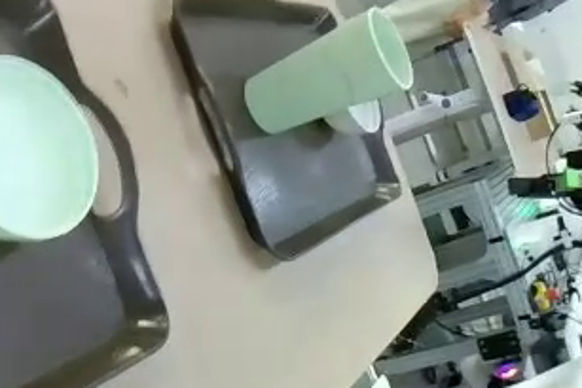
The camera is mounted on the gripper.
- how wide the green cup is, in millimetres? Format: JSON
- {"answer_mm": 71}
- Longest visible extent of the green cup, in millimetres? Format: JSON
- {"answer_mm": 178}
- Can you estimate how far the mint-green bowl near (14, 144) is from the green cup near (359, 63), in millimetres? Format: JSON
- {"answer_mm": 339}
